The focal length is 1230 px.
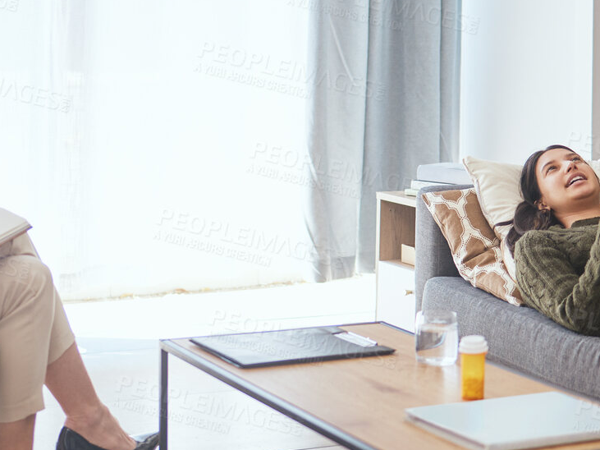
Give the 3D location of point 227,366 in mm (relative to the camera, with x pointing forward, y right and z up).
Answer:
(2157, -126, -248)

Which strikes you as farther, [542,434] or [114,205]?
[114,205]

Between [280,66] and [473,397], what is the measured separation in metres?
2.85

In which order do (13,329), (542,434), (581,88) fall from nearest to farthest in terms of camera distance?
(542,434)
(13,329)
(581,88)

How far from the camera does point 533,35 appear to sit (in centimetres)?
441

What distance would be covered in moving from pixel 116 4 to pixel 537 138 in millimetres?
1572

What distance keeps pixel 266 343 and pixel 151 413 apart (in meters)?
1.03

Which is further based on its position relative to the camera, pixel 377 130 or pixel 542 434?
pixel 377 130

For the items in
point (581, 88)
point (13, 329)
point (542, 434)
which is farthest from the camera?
point (581, 88)

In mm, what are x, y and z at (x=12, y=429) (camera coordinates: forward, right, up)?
(2205, -514, -365)

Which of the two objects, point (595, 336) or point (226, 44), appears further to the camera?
point (226, 44)

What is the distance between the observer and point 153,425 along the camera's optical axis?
124 inches

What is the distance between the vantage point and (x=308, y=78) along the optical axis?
460cm

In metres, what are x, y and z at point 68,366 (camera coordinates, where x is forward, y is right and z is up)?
(2.39, -0.45, -0.27)

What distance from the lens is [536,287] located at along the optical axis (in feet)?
8.78

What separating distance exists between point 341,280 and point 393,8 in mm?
1099

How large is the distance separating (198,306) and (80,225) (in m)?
0.52

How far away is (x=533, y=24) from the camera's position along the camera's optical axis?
173 inches

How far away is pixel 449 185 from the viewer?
3565mm

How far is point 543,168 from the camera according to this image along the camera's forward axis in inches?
117

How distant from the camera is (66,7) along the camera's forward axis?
431 cm

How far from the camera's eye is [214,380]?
3.64 metres

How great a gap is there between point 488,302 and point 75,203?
1.95 m
